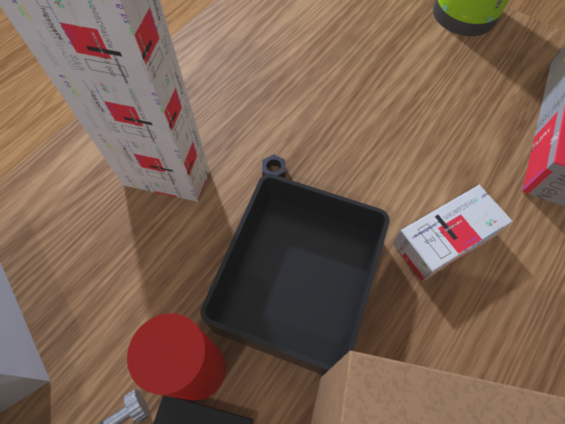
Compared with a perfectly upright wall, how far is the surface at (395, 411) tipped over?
90°
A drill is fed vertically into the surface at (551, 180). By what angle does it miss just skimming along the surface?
0°
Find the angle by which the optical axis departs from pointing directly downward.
26°
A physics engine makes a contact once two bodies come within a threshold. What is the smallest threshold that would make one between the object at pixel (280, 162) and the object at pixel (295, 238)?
1.2 centimeters
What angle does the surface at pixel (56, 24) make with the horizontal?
90°
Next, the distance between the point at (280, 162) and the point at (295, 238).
6.6 centimeters
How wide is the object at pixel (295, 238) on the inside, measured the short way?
9.2 centimeters
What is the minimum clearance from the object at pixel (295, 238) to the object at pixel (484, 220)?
1.0 centimeters
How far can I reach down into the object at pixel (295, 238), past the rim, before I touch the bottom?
3.2 centimeters
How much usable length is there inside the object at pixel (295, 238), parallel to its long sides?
11.0 centimeters
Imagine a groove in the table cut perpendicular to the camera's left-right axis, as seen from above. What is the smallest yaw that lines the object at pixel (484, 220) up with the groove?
59°
